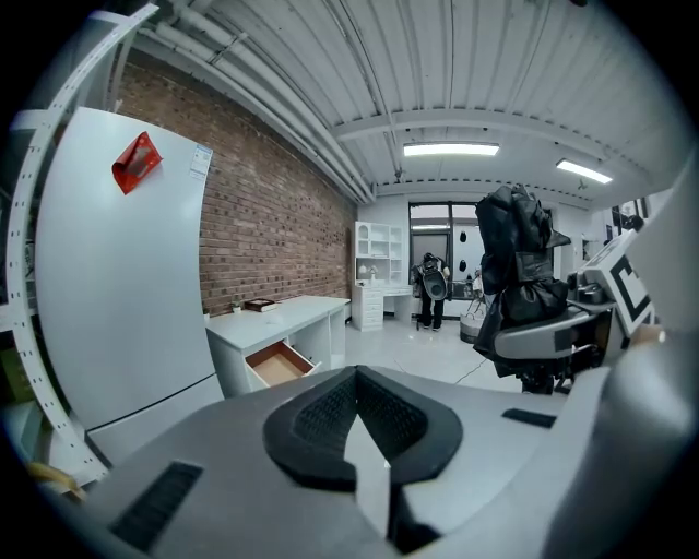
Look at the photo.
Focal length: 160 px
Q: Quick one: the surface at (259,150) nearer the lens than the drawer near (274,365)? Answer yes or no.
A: no
